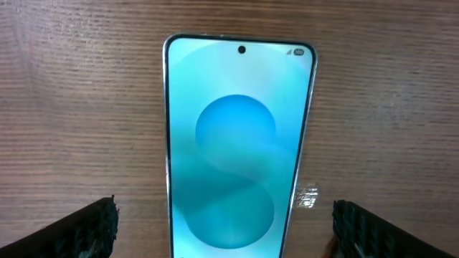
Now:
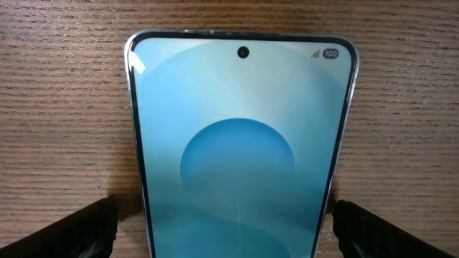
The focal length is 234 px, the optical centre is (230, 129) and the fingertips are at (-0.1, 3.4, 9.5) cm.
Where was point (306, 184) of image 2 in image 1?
[284, 145]
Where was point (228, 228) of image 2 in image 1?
[228, 179]
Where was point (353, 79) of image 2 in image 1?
[314, 70]
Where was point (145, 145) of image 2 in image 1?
[172, 114]
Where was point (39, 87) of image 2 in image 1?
[96, 71]
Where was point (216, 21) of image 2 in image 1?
[224, 28]
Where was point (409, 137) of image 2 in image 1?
[357, 115]
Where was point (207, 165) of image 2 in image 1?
[214, 130]
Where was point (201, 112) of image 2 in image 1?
[211, 90]
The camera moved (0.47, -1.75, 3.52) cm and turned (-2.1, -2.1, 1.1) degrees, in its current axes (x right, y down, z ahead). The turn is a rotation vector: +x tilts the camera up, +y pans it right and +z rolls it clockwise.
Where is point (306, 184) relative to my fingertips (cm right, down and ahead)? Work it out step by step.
Same point in image 1: (284, 145)
Lens distortion: small
Without the rotation = (284, 145) rotated by (2.1, 2.1, -1.1) degrees = (293, 135)
Disparity in y = 135 - 184 = -49 px
Pixels from centre = 135 - 129 = 6 px
Depth = (focal length · move down - pixels from centre · move ahead) / disparity = (234 · (-1.75) - 6 · 3.52) / (-49) = (-409.5 - 21.12) / (-49) = -430.62 / (-49) = 8.8 cm
Right of the camera = (x - centre x) · depth / focal length = (306 - 230) · 8.8 / 234 = 2.9 cm
Down from the camera = (y - centre y) · depth / focal length = (184 - 129) · 8.8 / 234 = 2.1 cm
Offset = (right, down, depth) - fingertips = (2.9, 2.1, 8.8) - (-0.1, 3.4, 9.5) = (3.0, -1.3, -0.7) cm
Between the fingers? maybe
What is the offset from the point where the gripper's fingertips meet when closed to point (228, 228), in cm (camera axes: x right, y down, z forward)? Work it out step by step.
Same point in image 1: (228, 179)
Lens distortion: small
Without the rotation = (228, 179) rotated by (2.1, 2.1, -1.1) degrees = (237, 170)
Disparity in y = 170 - 228 = -58 px
Pixels from centre = 170 - 129 = 41 px
Depth = (focal length · move down - pixels from centre · move ahead) / disparity = (234 · (-1.75) - 41 · 3.52) / (-58) = (-409.5 - 144.32) / (-58) = -553.82 / (-58) = 9.5 cm
Right of the camera = (x - centre x) · depth / focal length = (228 - 230) · 9.5 / 234 = -0.1 cm
Down from the camera = (y - centre y) · depth / focal length = (228 - 129) · 9.5 / 234 = 4.0 cm
Offset = (right, down, depth) - fingertips = (-0.1, 4.0, 9.5) - (-0.1, 3.4, 9.5) = (0.0, 0.6, 0.0) cm
Between the fingers? yes
